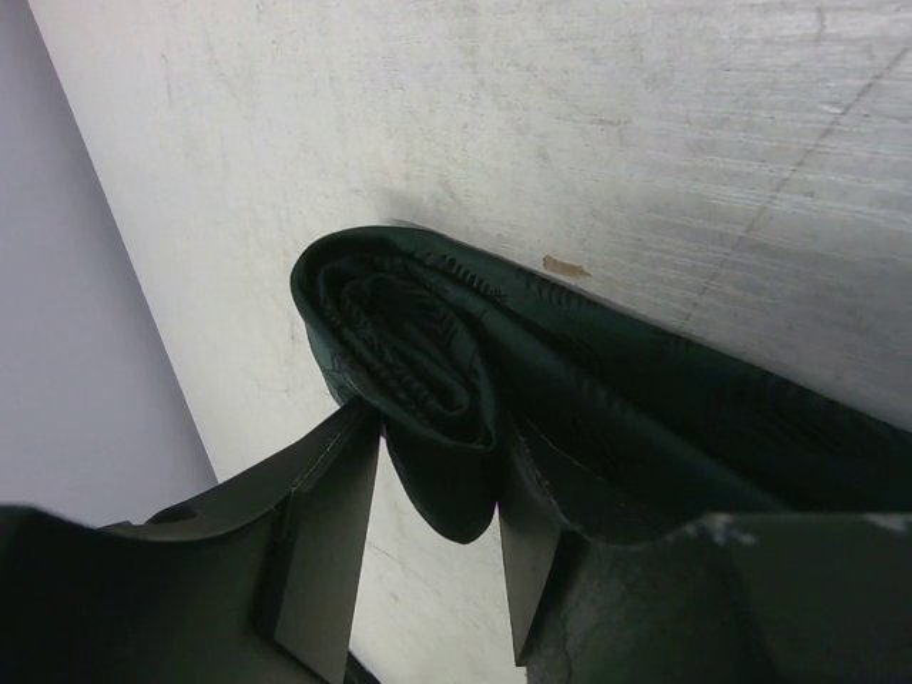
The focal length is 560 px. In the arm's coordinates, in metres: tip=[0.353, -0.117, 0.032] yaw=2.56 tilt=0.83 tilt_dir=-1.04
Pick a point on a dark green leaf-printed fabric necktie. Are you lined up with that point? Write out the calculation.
Dark green leaf-printed fabric necktie: pixel (463, 345)
Spot straight below the gripper: (434, 412)
Gap right in the image ≈ 0.007 m
Gap up in the image ≈ 0.022 m
Image right, in the arm's axes = (cos(yaw), sin(yaw)) = (cos(2.56), sin(2.56)) = (-0.836, 0.549)
Image up, in the arm's axes = (-sin(yaw), cos(yaw)) = (-0.549, -0.836)
Move = gap right × image right + gap up × image up = 0.007 × (-0.836, 0.549) + 0.022 × (-0.549, -0.836) = (-0.018, -0.015) m
New position = tip + move = (0.353, -0.117) + (-0.018, -0.015) = (0.335, -0.132) m
Length of the move = √((-0.018)² + (-0.015)²) = 0.023 m
Lined up (within 0.02 m)? 0.023 ≥ 0.02, so no
